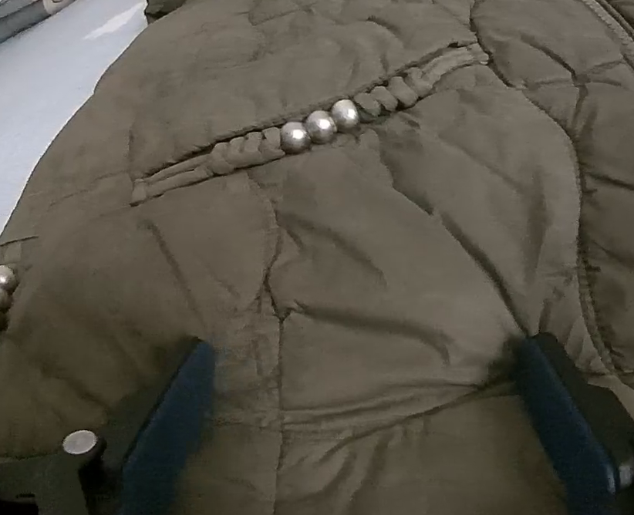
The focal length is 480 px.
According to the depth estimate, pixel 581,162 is eleven centimetres from the camera.
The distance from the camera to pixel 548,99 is twelve centimetres.
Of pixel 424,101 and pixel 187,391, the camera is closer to pixel 187,391.
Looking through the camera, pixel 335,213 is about twelve centimetres away.
